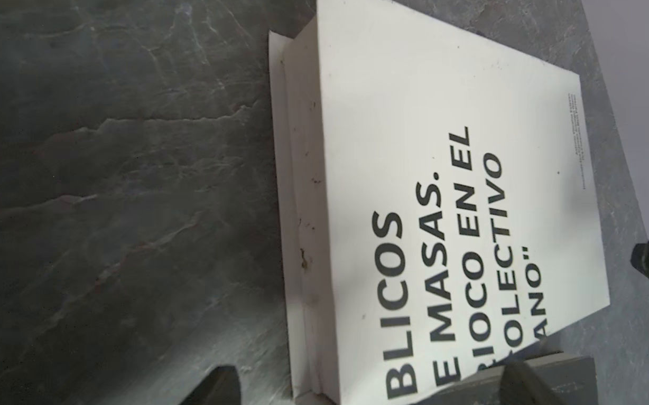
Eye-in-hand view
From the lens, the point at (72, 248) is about 127mm away.
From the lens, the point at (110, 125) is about 136mm away.
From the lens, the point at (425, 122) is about 156mm away.
